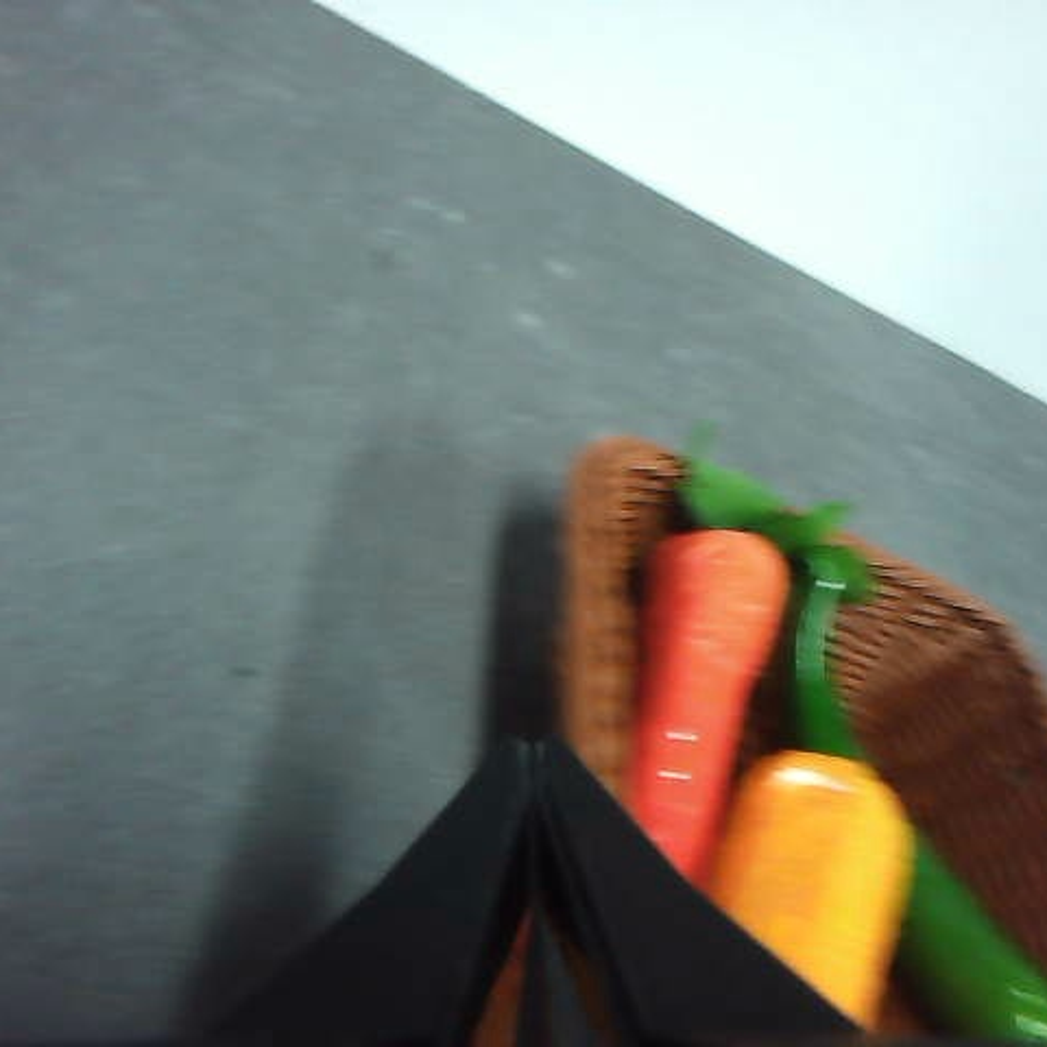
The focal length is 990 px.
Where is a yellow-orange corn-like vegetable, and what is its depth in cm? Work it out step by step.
Position in the image: (810, 873)
Endpoints: (718, 854), (901, 904)
Apparent size = sqrt((901 - 718)^2 + (904 - 854)^2) = 190 px
True size: about 4.9 cm
Distance from the camera = focal length * true size / apparent size = 990 * 4.9 / 190 = 25.5 cm
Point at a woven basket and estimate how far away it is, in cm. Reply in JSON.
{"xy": [956, 714], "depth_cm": 37.0}
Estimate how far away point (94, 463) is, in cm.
29.8
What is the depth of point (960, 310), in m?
0.794
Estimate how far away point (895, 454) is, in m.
0.621
